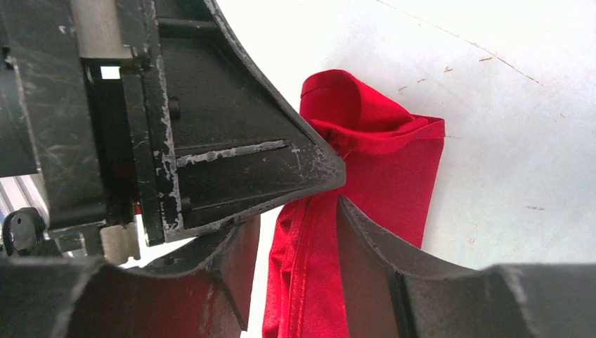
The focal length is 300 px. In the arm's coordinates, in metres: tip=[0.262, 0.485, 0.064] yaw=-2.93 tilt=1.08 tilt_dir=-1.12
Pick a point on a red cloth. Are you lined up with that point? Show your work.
Red cloth: pixel (386, 140)
Spot straight below the gripper: (328, 205)
Offset right in the picture ≈ 0.041 m
Offset up in the picture ≈ 0.031 m
Picture right, in the arm's axes = (cos(yaw), sin(yaw)) = (cos(-2.93), sin(-2.93)) = (-0.978, -0.210)
Picture up, in the arm's axes = (-sin(yaw), cos(yaw)) = (0.210, -0.978)
Move = offset right × picture right + offset up × picture up = 0.041 × (-0.978, -0.210) + 0.031 × (0.210, -0.978) = (-0.034, -0.039) m
New position = tip + move = (0.262, 0.485) + (-0.034, -0.039) = (0.228, 0.446) m
Distance to move = √((-0.034)² + (-0.039)²) = 0.052 m
Lined up (within 0.02 m)? 0.052 ≥ 0.02, so no
